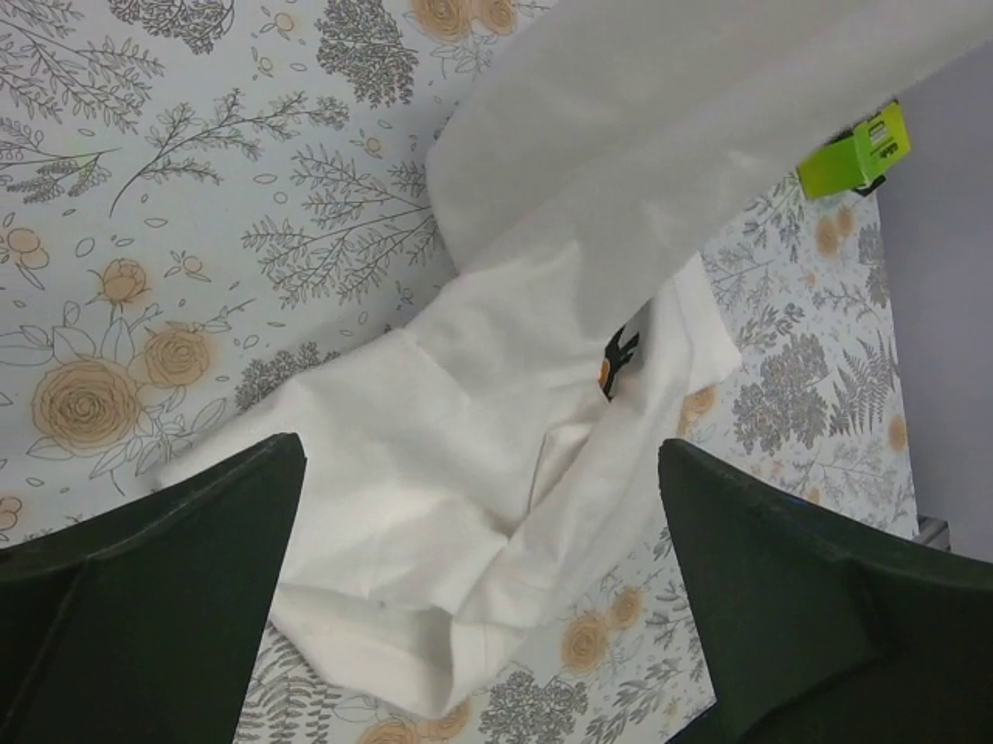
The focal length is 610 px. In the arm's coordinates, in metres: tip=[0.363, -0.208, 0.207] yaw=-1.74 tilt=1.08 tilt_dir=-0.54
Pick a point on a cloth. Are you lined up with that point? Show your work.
Cloth: pixel (494, 450)
Going straight down, the gripper lands at: (273, 438)
Offset right in the picture ≈ 0.108 m
Offset up in the picture ≈ -0.006 m
Picture right, in the arm's axes = (cos(yaw), sin(yaw)) = (cos(-1.74), sin(-1.74)) = (-0.168, -0.986)
Picture up, in the arm's axes = (-sin(yaw), cos(yaw)) = (0.986, -0.168)
Move = offset right · picture right + offset up · picture up = 0.108 · (-0.168, -0.986) + (-0.006) · (0.986, -0.168) = (-0.024, -0.105) m
Goal = tip + move = (0.363, -0.208) + (-0.024, -0.105) = (0.339, -0.313) m
Length of the move = √((-0.024)² + (-0.105)²) = 0.108 m
Lined up (within 0.02 m)? 0.108 ≥ 0.02, so no
